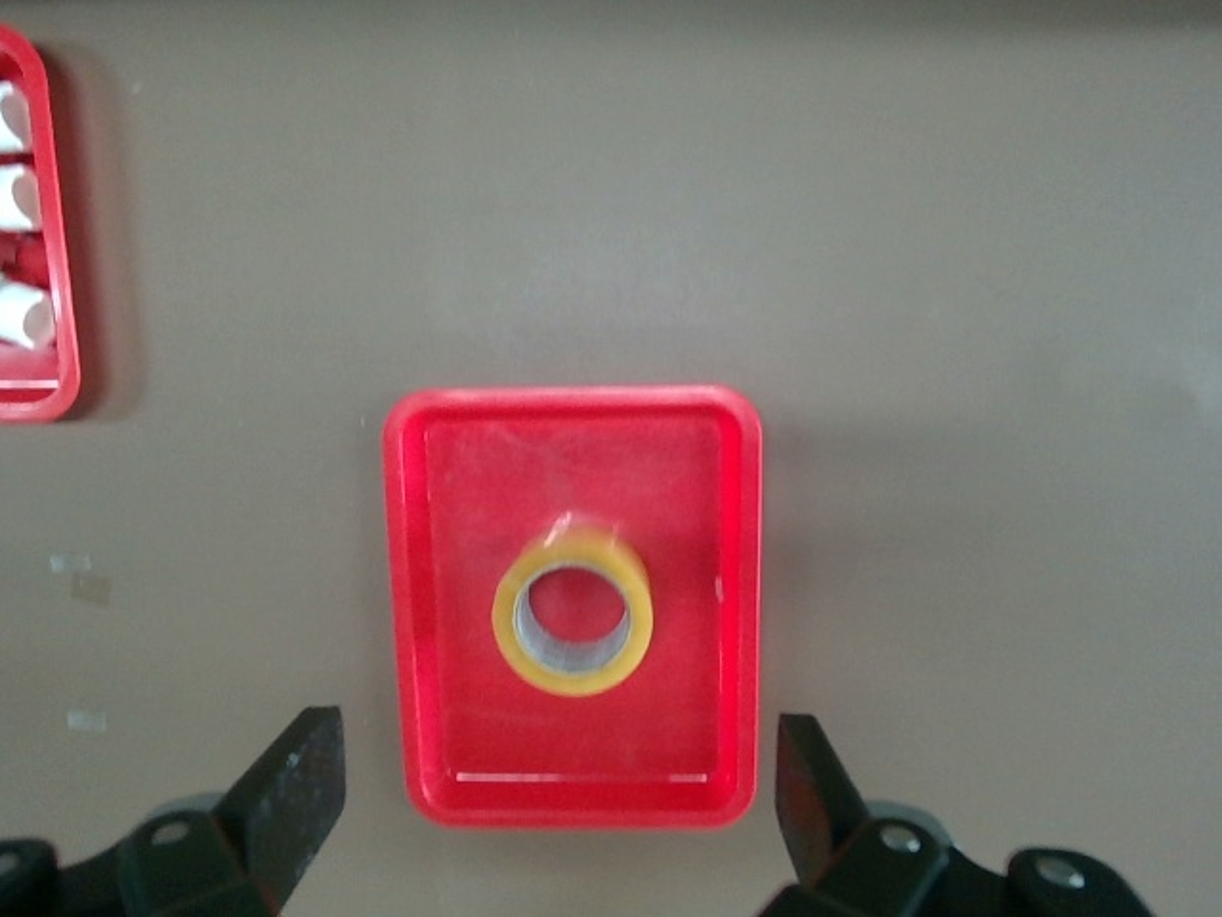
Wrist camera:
(1) So how far away from us is the tray in this picture? Use inches. Just the number.
Solution: 22.7
(2) How far is the tape at (x=573, y=616) located from the tray at (x=573, y=788)? Use inches. Just the number.
Solution: 5.5
(3) Any idea how wide the tray is? Use inches. Just the number.
Solution: 10.5
